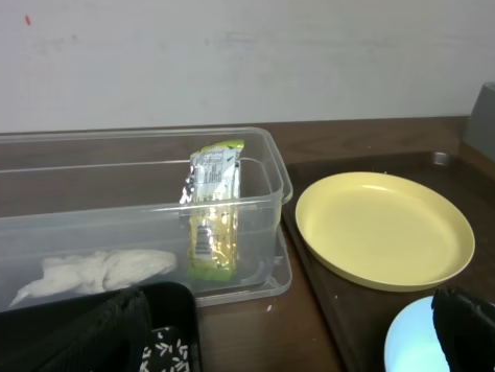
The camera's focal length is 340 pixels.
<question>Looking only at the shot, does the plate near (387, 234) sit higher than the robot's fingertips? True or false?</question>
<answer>true</answer>
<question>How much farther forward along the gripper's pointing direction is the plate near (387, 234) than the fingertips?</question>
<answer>~9.2 in</answer>
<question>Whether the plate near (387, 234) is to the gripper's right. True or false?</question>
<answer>true</answer>
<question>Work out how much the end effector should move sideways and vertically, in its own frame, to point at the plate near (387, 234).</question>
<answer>right 4.2 in and down 5.4 in</answer>
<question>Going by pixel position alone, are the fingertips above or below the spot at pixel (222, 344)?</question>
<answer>above</answer>
